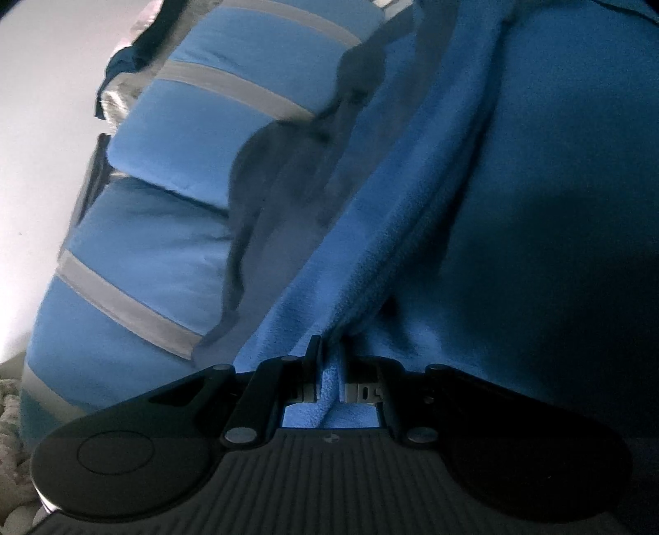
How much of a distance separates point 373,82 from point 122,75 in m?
0.504

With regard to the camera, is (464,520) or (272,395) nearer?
(464,520)

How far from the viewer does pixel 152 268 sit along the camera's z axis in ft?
1.170

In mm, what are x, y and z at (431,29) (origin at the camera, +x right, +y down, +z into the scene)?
(101, -246, 219)

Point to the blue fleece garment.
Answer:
[514, 185]

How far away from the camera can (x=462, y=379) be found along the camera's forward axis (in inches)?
3.20

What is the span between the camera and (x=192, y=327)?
37.2 centimetres

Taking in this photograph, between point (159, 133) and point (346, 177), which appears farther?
point (159, 133)

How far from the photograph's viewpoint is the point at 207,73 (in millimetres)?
382

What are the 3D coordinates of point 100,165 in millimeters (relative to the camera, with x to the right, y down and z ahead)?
(-427, -204, 419)

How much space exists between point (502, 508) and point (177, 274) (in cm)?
40.6

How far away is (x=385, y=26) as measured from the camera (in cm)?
36.1

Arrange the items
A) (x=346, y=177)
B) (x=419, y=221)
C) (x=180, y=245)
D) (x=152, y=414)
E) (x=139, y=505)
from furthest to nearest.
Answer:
1. (x=180, y=245)
2. (x=346, y=177)
3. (x=419, y=221)
4. (x=152, y=414)
5. (x=139, y=505)

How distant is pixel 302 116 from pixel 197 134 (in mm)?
161

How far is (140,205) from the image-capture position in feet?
1.225

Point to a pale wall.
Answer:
(41,123)

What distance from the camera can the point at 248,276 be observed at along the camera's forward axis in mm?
337

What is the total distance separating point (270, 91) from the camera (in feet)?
1.334

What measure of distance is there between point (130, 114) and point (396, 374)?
21.37 inches
